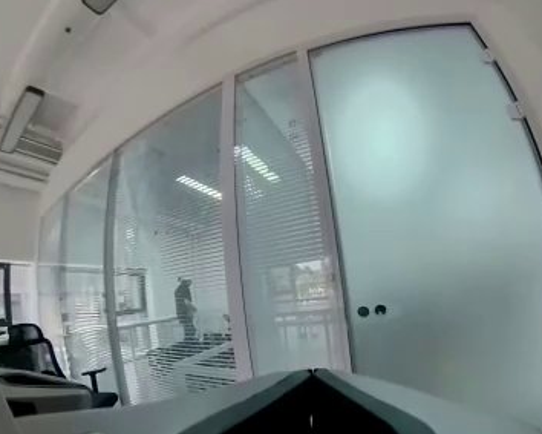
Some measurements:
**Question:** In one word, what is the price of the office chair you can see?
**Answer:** Unknown

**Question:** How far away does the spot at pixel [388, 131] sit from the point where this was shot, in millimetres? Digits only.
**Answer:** 816

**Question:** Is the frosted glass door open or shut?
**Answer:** The frosted glass door looks shut.

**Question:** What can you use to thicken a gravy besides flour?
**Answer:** Cornstarch mixed with water

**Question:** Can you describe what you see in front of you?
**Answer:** I see an indoor space with a long glass partition with blinds, a frosted glass door on the right, a black office chair on the left, and what looks like a person's dark figure in the glass.

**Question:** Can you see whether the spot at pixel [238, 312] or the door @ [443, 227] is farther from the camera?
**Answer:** spot at pixel [238, 312]

